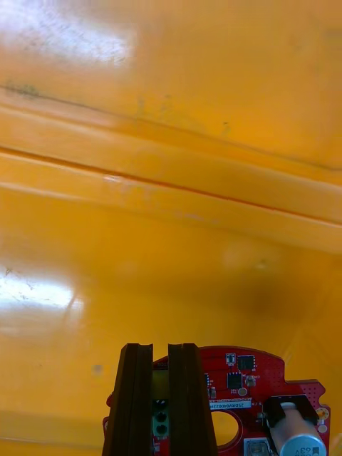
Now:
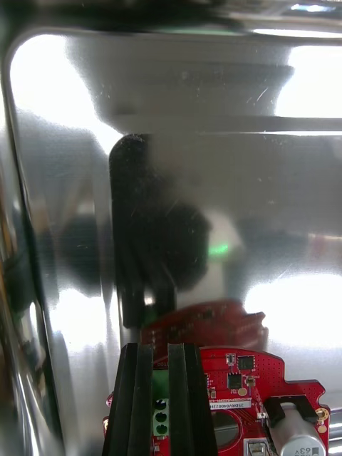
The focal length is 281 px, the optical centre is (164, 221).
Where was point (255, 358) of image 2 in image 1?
moved
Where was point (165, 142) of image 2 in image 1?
out of view
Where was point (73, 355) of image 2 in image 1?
out of view
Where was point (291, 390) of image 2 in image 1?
moved
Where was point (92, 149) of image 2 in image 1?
out of view
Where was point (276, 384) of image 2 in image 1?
moved
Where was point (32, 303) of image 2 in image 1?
out of view
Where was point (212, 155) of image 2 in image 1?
out of view
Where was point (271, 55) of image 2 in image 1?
out of view
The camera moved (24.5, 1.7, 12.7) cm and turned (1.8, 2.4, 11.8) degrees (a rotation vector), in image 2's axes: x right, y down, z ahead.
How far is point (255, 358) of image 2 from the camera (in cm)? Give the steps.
In image 1: it moved, so can't triangulate
Depth by eye: about 11.7 cm
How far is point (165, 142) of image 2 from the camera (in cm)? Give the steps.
In image 1: out of view, so can't triangulate
Depth by eye: about 9.5 cm
